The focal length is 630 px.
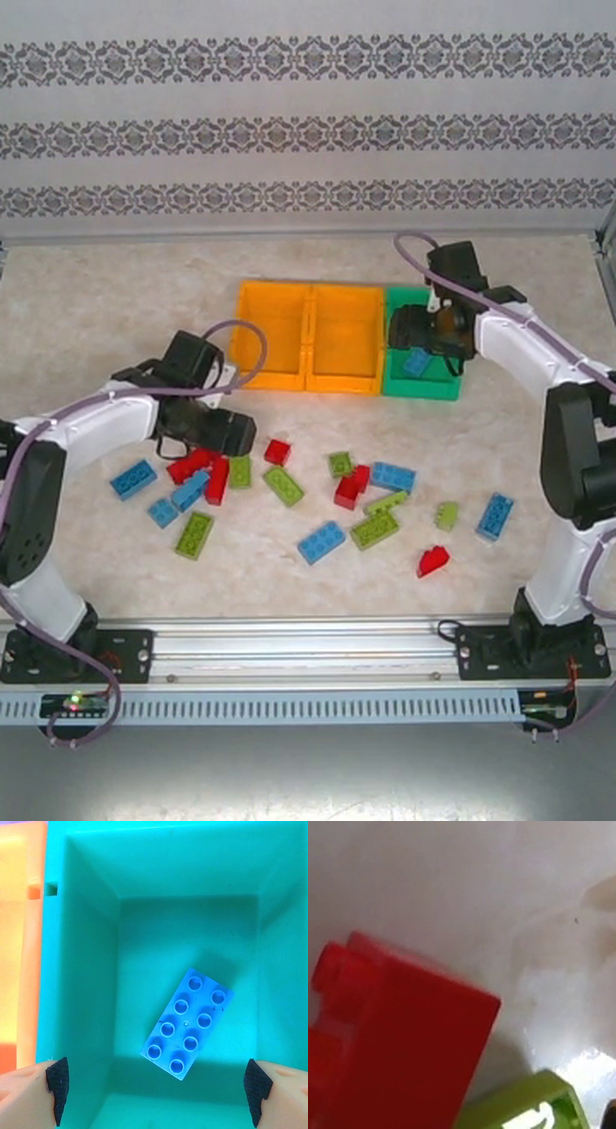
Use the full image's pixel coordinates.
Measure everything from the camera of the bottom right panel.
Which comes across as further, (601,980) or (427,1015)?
(601,980)

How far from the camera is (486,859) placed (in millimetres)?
125

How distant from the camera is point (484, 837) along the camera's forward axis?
124 millimetres

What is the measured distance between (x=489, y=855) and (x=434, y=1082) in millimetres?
49

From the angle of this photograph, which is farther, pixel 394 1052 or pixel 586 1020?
pixel 586 1020

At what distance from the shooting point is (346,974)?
9.7cm

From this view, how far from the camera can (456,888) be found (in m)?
0.124

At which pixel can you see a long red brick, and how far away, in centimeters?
[367, 1117], 9.6 centimeters

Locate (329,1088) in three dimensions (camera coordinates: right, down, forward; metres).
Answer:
(-0.020, 0.017, 0.095)

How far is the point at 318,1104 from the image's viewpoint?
0.096 metres

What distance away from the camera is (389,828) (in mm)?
117

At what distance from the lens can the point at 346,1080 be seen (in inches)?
3.69

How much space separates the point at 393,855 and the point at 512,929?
29 millimetres

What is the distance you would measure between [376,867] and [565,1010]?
0.050 m

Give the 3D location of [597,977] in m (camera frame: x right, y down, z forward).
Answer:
(0.028, 0.000, 0.138)

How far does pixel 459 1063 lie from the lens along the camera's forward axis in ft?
0.324

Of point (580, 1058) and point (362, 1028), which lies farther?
point (580, 1058)
